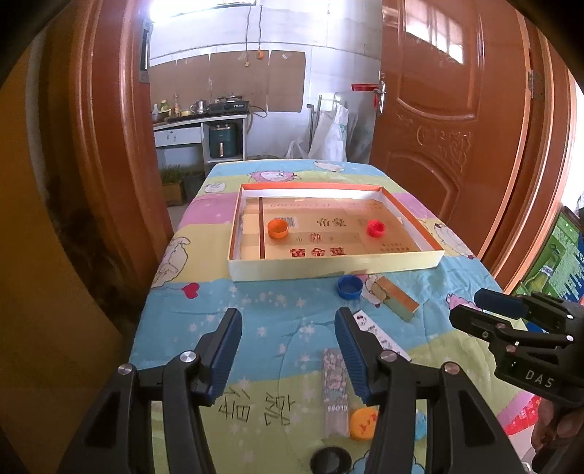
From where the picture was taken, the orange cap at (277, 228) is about 32.2 cm away.
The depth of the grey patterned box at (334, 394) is 14.6 cm.
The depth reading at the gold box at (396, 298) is 22.7 cm.
